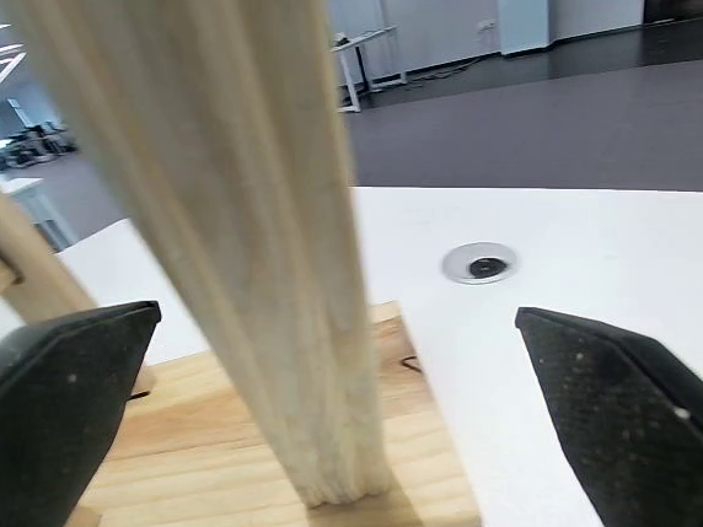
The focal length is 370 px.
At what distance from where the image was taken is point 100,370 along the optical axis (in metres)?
0.074

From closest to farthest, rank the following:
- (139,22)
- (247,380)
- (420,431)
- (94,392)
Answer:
1. (139,22)
2. (94,392)
3. (247,380)
4. (420,431)

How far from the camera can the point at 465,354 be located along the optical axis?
219 mm

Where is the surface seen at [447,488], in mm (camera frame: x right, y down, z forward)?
(39, 91, 147)

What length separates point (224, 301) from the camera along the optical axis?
2.93 inches

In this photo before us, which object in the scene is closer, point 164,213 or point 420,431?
point 164,213

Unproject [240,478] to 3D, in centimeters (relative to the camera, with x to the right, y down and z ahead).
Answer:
(-5.4, 10.4, 17.2)

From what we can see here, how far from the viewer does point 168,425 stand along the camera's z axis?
211 mm

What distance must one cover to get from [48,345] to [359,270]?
58 mm

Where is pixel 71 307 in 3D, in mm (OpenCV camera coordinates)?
(-146, 23, 191)

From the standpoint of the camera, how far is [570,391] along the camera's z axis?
2.96 inches

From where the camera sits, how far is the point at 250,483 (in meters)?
0.169

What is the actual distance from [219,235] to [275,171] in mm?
15

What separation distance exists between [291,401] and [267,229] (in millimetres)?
56

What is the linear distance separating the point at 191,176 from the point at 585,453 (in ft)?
0.288

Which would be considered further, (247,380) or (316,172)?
(247,380)

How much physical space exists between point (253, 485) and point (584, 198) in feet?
1.088

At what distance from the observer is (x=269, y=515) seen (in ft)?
0.510

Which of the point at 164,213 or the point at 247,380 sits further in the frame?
the point at 247,380

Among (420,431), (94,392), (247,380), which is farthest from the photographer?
(420,431)

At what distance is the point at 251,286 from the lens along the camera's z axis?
7.3 cm

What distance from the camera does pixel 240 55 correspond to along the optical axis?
51mm
